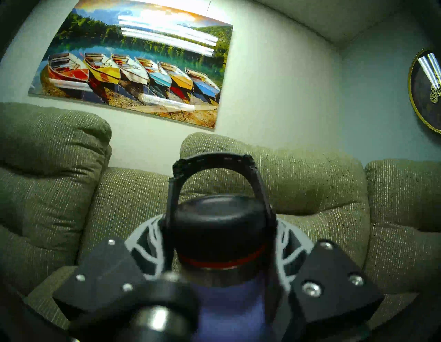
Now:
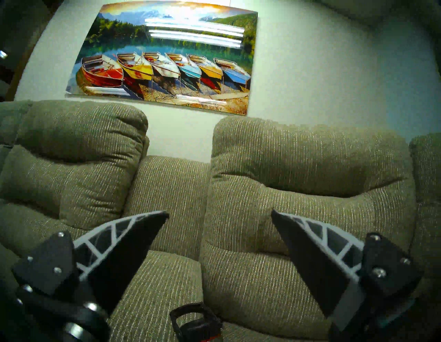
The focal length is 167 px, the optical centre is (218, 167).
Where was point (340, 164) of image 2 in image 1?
[299, 186]
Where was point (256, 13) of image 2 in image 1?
[231, 26]
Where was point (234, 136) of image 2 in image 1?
[202, 154]
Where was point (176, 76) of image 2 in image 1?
[145, 83]
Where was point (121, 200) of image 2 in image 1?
[82, 217]
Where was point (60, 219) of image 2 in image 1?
[23, 237]
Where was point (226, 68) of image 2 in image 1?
[197, 79]
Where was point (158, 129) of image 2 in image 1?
[122, 137]
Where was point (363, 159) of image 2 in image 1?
[320, 182]
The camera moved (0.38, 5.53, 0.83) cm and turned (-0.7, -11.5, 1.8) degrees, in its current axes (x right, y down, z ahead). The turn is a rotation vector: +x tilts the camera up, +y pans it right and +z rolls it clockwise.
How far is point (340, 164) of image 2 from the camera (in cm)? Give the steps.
In image 1: (299, 186)
Lens distortion: too large to triangulate
Depth ≈ 46.4 cm
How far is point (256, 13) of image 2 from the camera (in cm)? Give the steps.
In image 1: (231, 26)
Lens distortion: too large to triangulate
Depth ≈ 100.3 cm
